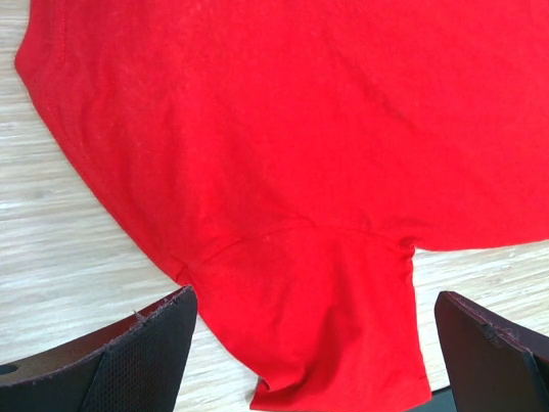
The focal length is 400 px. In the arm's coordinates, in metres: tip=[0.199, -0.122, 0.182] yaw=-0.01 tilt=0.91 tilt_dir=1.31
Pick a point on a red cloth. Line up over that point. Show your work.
Red cloth: pixel (276, 147)
Spot straight below the gripper: (256, 269)
Error right in the picture ≈ 0.015 m
Error up in the picture ≈ 0.094 m
Picture right, in the arm's axes = (cos(yaw), sin(yaw)) = (cos(-0.01), sin(-0.01)) = (1.000, -0.010)
Picture up, in the arm's axes = (-sin(yaw), cos(yaw)) = (0.010, 1.000)
Move = error right * picture right + error up * picture up = 0.015 * (1.000, -0.010) + 0.094 * (0.010, 1.000) = (0.016, 0.094) m
Target = tip + move = (0.199, -0.122) + (0.016, 0.094) = (0.215, -0.028) m
Length of the move = sqrt(0.016^2 + 0.094^2) = 0.095 m
Lined up before the move (within 0.02 m)? 0.095 >= 0.02, so no
